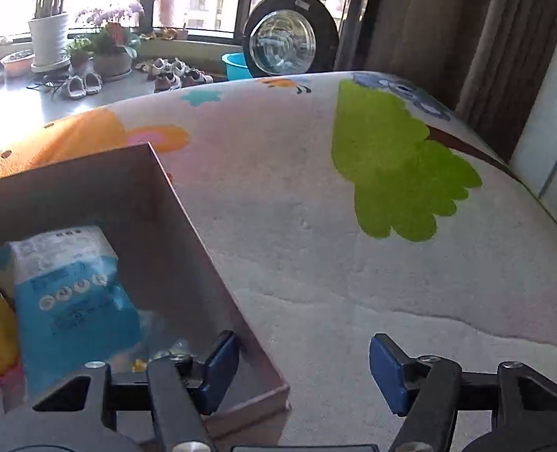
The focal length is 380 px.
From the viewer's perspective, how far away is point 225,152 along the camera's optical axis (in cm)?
34.0

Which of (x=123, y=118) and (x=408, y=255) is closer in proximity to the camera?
(x=408, y=255)

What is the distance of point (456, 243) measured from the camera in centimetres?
27.2

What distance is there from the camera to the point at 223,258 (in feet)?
0.84

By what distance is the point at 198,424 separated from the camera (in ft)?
0.21

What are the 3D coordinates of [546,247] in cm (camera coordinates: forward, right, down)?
(27.7, 23.8, 1.6)

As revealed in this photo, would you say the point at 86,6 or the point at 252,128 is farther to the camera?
the point at 86,6

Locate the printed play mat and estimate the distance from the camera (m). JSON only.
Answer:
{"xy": [349, 233], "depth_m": 0.279}

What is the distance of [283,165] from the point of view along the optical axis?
0.33 m

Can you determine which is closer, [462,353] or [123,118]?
[462,353]

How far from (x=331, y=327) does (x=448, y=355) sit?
0.08m

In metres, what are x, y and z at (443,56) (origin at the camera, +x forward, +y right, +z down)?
(0.566, 0.279, -0.302)

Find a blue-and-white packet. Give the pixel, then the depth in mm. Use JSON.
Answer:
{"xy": [70, 294], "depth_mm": 180}

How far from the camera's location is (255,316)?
22.3cm

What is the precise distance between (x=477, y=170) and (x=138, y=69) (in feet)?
7.49

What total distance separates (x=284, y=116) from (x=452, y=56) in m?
0.39

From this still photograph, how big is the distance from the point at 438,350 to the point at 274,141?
0.24 meters

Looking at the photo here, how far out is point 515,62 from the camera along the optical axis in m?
0.46

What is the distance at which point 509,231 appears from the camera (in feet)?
0.93
